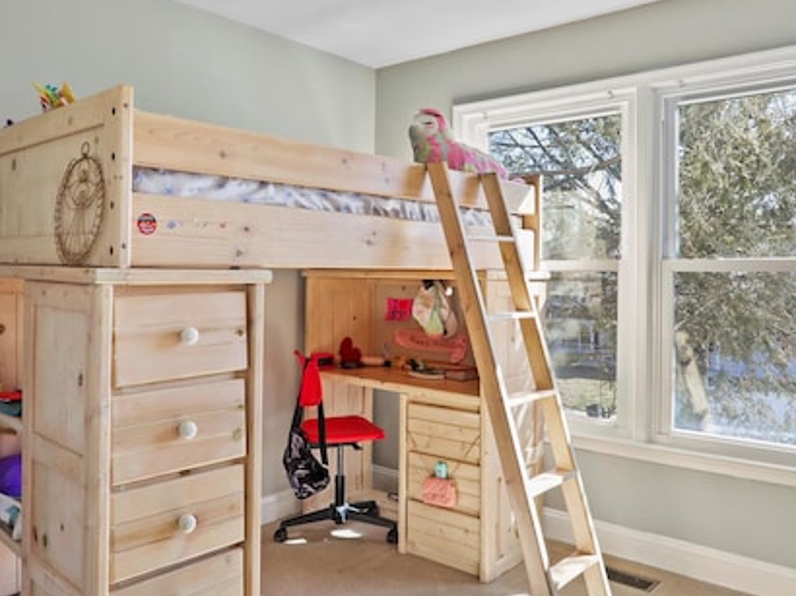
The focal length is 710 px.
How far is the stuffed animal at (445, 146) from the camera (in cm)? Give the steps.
Endpoints: (421, 108), (503, 178)
True size ≈ 42.6 cm
Size in the image = √((503 − 421)² + (178 − 108)²) = 108 px
Distance = focal length × true size ÷ size in the image = 710 × 42.6 ÷ 108 = 280.1 cm
